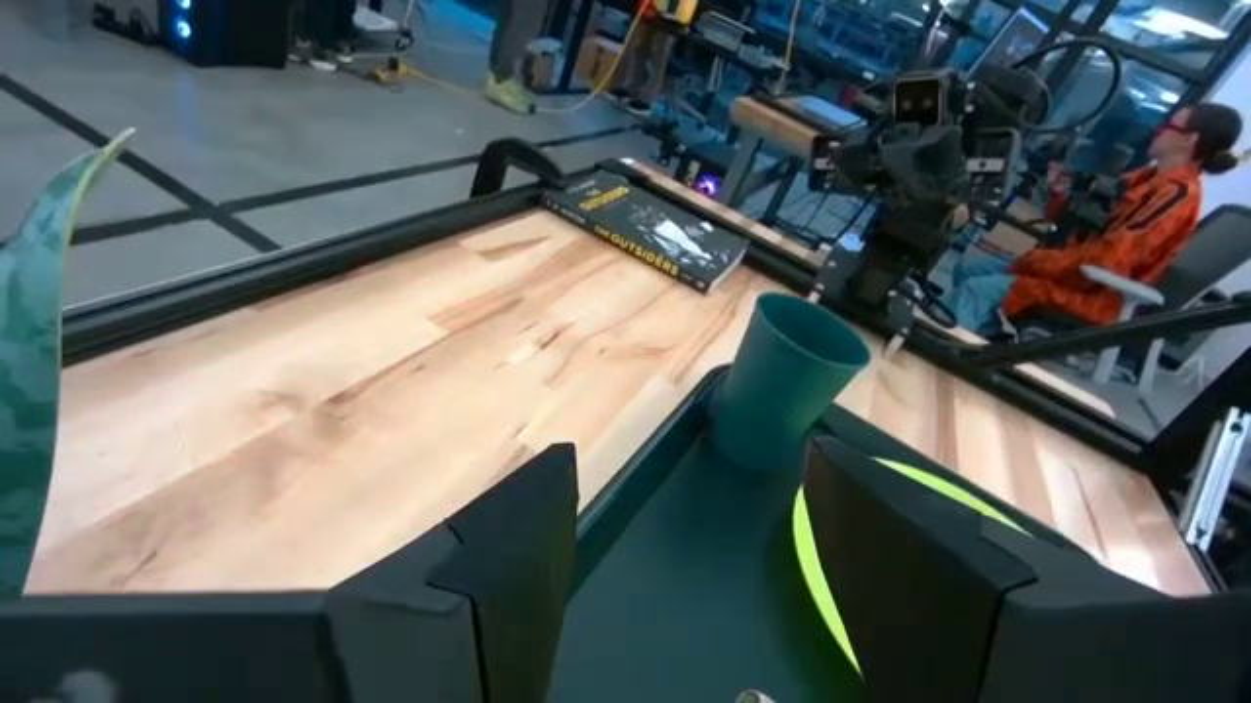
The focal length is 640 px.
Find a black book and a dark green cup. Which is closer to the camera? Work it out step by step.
Black book: at (622, 213), depth ≈ 72.1 cm
Dark green cup: at (802, 358), depth ≈ 38.0 cm
Comparison: 38.0 < 72.1
Closer to the camera: dark green cup
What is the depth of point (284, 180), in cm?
227.6
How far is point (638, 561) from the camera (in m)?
0.341
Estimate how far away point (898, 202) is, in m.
0.585
